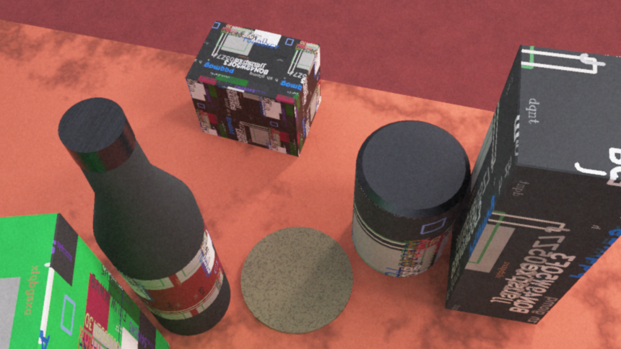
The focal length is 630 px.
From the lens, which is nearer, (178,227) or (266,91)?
(178,227)

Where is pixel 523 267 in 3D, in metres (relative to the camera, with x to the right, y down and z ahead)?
(0.129, 0.057, 0.383)

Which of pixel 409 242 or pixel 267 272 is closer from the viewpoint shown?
pixel 409 242

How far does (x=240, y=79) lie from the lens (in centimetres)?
48.8

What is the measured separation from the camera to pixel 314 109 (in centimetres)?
55.2

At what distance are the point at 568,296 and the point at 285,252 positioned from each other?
21.5cm

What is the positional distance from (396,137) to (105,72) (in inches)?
12.40

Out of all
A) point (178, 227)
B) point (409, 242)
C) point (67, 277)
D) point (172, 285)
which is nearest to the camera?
point (67, 277)

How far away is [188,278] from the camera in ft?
1.259

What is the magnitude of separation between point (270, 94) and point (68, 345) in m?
0.257

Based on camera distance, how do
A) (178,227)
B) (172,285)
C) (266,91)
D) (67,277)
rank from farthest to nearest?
(266,91) → (172,285) → (178,227) → (67,277)

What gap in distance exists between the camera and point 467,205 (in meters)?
0.433

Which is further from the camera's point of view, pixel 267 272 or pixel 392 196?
pixel 267 272

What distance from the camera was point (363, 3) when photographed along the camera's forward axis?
1.924 m

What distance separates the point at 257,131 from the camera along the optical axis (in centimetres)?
52.6

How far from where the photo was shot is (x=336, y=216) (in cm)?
51.2

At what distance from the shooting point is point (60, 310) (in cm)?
26.8

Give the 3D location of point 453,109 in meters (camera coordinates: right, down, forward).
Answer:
(0.126, -0.057, 0.561)

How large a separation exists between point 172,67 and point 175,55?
0.046ft

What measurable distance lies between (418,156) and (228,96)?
0.546ft

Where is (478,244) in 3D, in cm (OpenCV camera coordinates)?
(9.8, 4.1, 36.8)

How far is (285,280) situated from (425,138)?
0.510 feet

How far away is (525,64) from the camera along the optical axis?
0.319 meters
